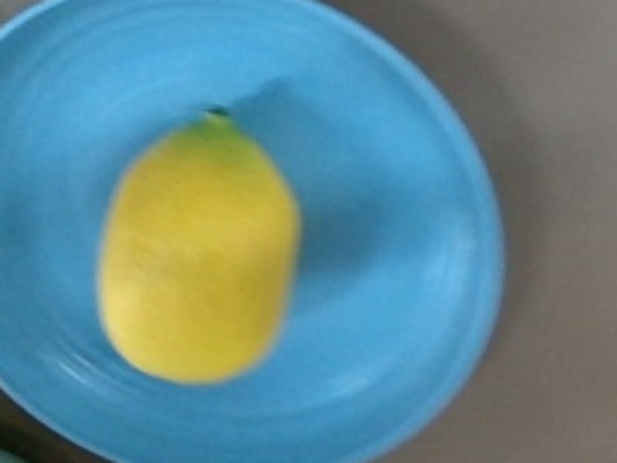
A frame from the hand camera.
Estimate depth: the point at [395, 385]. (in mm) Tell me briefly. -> 350 millimeters from the camera.
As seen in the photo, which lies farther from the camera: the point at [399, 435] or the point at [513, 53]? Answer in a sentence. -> The point at [399, 435] sits farther back.
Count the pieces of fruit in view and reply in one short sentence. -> There is one piece of fruit.
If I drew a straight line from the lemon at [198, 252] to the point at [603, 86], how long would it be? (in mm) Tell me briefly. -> Estimated: 144 millimeters.
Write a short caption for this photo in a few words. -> A lemon on a blue plate
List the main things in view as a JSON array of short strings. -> ["yellow lemon", "blue plate", "grey surface"]
